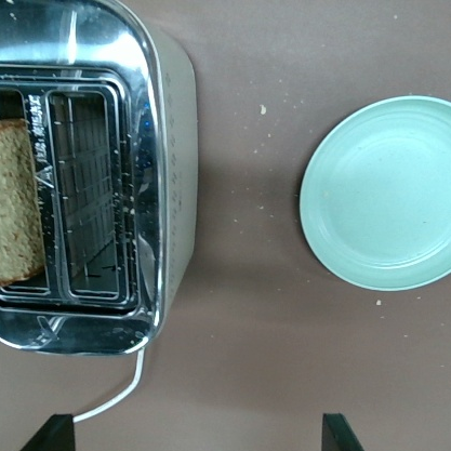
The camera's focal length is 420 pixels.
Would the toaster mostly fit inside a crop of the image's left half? yes
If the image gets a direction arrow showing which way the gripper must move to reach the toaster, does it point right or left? left
